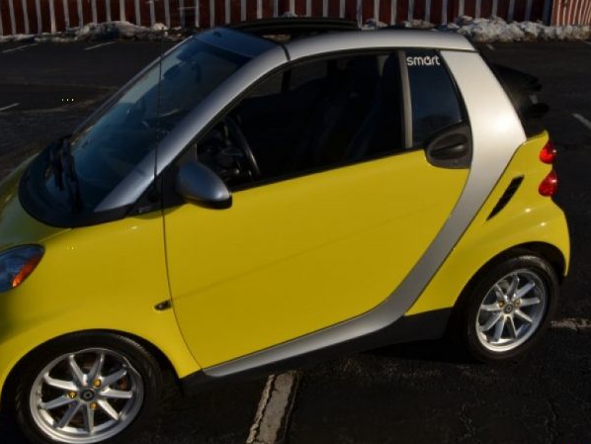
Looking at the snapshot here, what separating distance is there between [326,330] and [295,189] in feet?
2.36

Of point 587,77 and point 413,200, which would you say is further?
point 587,77

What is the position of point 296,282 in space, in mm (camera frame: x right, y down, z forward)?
(6, 270, 3028)

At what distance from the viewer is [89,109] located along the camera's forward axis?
10264 mm

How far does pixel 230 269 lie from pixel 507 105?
1657 mm

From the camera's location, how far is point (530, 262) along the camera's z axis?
3552mm

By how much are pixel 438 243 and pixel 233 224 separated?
105 centimetres

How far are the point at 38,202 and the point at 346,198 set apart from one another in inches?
55.4

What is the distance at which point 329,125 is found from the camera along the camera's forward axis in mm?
3280

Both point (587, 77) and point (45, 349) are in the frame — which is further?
point (587, 77)

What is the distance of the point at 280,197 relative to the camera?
2895 mm

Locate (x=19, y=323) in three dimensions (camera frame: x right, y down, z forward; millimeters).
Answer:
(-1116, 412, 2676)

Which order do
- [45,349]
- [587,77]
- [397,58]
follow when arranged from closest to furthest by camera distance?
[45,349] < [397,58] < [587,77]

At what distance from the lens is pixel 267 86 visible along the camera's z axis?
3.09 metres

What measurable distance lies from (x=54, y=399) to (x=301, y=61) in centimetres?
186

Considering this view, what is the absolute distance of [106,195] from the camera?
281cm

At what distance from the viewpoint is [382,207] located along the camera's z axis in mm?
3097

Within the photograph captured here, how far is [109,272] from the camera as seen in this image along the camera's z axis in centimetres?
272

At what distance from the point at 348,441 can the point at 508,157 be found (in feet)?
5.16

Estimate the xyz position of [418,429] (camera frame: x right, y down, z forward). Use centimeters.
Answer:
(58, 97, 323)

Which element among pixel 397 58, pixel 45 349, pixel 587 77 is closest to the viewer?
pixel 45 349

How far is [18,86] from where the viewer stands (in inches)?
491

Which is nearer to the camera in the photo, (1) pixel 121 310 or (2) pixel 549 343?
(1) pixel 121 310
